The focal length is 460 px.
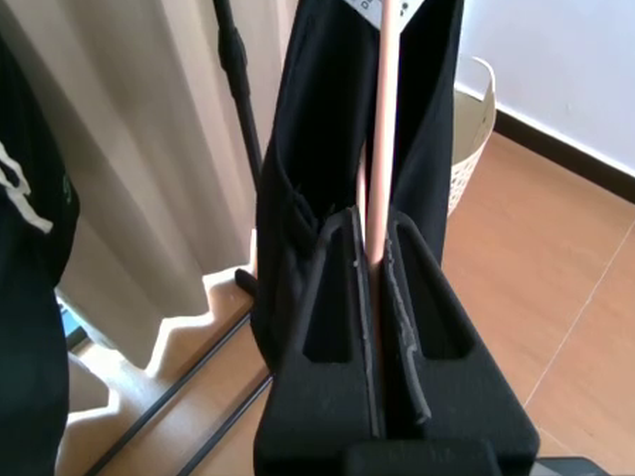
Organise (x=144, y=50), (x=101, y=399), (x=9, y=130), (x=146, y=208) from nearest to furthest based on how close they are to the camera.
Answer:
(x=9, y=130) < (x=144, y=50) < (x=146, y=208) < (x=101, y=399)

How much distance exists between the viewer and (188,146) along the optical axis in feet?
2.808

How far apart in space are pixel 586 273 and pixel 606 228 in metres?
0.187

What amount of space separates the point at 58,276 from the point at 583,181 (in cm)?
149.0

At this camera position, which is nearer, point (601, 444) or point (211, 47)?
point (211, 47)

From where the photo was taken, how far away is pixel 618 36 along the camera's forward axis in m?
1.143

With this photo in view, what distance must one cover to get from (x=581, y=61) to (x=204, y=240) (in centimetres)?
113.1

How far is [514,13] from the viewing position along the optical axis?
50.61 inches

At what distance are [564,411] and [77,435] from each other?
1.158m

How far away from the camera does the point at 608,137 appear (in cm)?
132.7

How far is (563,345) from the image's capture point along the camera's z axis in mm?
1159

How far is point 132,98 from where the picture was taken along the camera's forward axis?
2.336 feet

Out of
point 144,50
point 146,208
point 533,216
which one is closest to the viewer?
point 144,50

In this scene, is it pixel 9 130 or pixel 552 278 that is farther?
pixel 552 278

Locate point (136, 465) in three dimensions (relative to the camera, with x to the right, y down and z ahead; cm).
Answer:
(-41.1, 52.0, 104.6)

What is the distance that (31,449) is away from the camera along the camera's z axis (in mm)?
468

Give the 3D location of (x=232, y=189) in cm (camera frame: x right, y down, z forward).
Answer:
(-18.9, -10.8, 103.9)

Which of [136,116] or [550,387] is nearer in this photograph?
[136,116]

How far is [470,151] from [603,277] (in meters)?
0.524

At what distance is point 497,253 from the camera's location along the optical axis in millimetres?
1317

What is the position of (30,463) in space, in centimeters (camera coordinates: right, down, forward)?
(-28.9, 22.8, 46.5)

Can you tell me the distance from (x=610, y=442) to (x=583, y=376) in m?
0.156

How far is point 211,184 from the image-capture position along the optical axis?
0.972 metres
